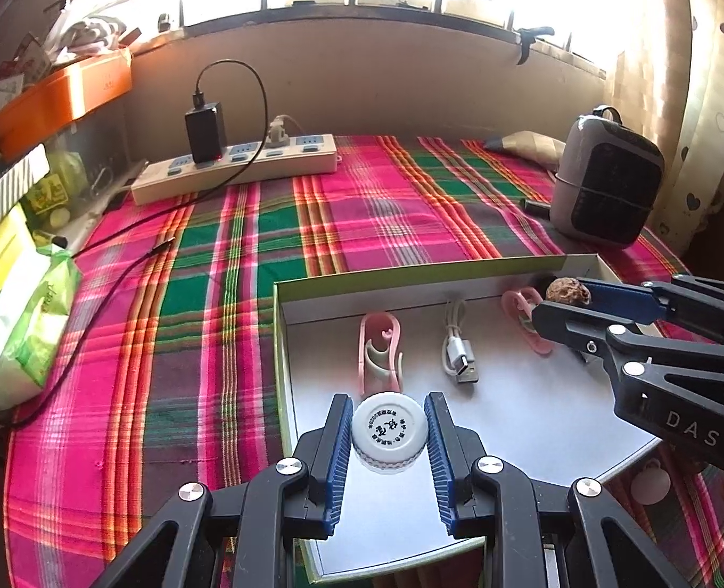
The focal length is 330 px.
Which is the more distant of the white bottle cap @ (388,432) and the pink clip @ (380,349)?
The pink clip.
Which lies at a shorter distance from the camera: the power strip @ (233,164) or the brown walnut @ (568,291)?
The brown walnut.
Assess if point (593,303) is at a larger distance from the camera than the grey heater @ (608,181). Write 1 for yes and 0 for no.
0
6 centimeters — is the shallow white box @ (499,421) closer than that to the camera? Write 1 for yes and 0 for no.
0
